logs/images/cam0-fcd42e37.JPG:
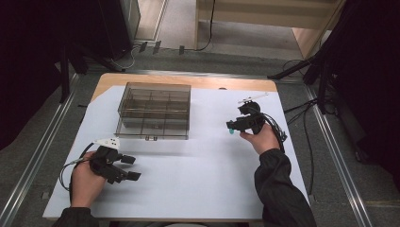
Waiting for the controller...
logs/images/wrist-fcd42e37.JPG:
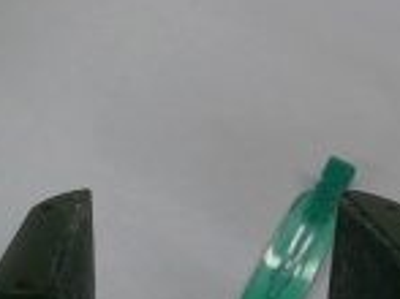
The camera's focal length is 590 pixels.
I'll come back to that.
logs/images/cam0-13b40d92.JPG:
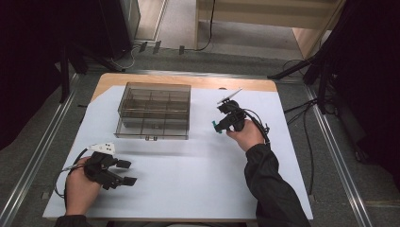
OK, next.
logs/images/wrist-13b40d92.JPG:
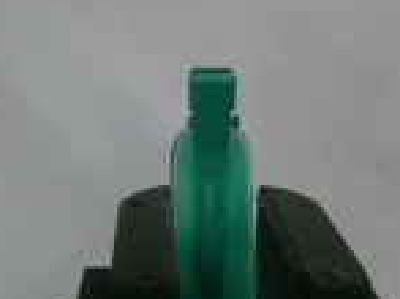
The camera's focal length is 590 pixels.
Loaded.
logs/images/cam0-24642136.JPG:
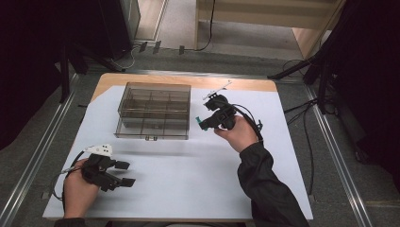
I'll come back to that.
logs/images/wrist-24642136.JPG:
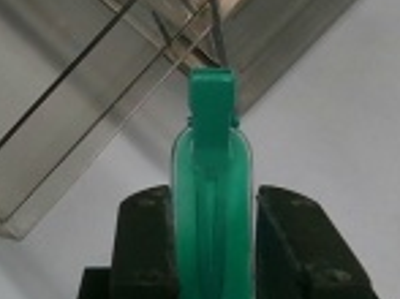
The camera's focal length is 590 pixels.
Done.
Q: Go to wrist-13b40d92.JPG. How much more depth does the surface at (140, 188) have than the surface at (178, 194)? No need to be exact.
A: 6 cm
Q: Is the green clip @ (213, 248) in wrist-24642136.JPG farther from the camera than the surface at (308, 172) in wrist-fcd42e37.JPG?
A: no
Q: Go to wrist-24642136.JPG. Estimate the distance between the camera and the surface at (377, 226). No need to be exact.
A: 20 cm
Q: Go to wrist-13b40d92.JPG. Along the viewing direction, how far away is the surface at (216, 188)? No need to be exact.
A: 9 cm
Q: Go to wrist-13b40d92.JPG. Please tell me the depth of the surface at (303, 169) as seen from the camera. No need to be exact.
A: 15 cm
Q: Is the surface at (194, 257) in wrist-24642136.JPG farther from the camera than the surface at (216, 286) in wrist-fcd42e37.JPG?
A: no
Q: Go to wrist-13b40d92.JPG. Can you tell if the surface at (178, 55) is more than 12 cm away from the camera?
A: yes
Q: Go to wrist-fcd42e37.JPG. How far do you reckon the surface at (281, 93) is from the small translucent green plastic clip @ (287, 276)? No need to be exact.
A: 6 cm
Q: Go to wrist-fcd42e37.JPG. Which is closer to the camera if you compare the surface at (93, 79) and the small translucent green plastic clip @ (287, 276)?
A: the small translucent green plastic clip @ (287, 276)
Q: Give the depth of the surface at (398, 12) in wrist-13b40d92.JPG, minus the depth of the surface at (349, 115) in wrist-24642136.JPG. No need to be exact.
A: -6 cm
